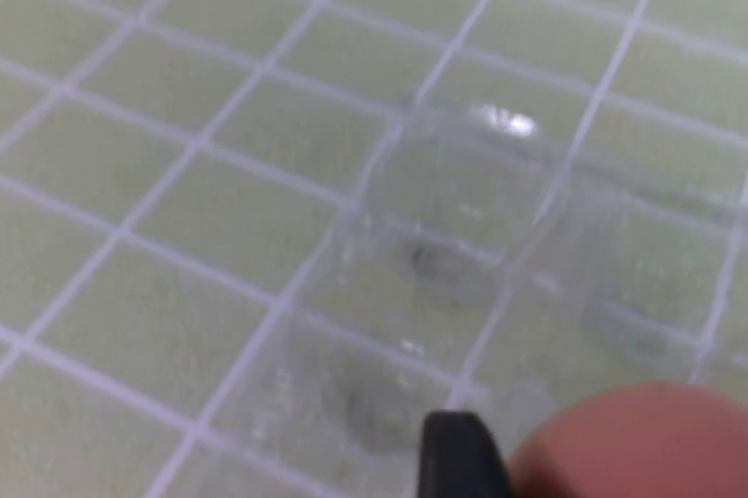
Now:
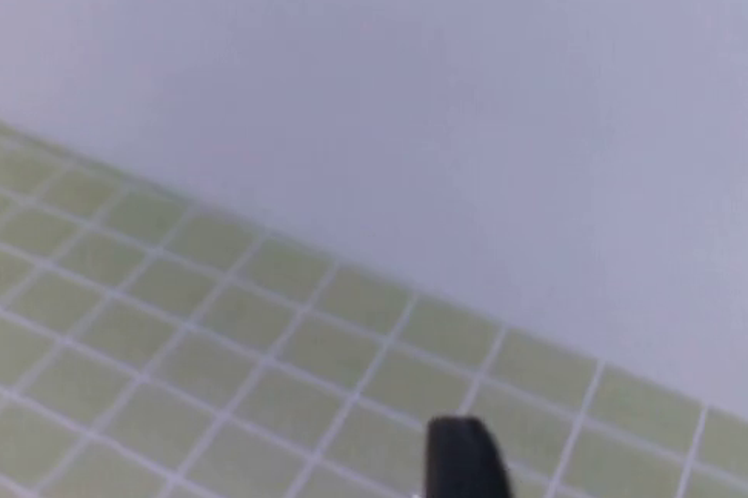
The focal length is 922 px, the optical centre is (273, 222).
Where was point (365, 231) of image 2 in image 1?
out of view
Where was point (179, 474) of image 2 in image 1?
[68, 83]
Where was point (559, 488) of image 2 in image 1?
[605, 102]
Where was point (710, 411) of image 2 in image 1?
out of view
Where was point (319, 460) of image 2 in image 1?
[271, 69]
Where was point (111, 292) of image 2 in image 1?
out of view
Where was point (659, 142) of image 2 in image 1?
out of view
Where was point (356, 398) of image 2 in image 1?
[323, 4]
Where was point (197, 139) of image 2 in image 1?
out of view
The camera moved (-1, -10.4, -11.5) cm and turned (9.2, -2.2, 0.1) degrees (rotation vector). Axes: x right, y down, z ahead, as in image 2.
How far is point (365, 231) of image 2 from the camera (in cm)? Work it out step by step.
In image 1: out of view, so can't triangulate
Depth: about 46.5 cm
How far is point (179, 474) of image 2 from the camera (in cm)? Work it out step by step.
In image 1: (68, 83)
Lens distortion: small
Without the rotation = (68, 83) rotated by (-9.2, 2.2, -0.1) degrees = (107, 233)
Parallax in y = 233 - 474 = -241 px
Pixels from centre = 233 - 222 = 11 px
Depth = (focal length * move down - pixels from centre * move ahead) / parallax = (922 * (-10.4) - 11 * (-11.5)) / (-241) = (-9588.8 - (-126.5)) / (-241) = -9462.3 / (-241) = 39.3 cm
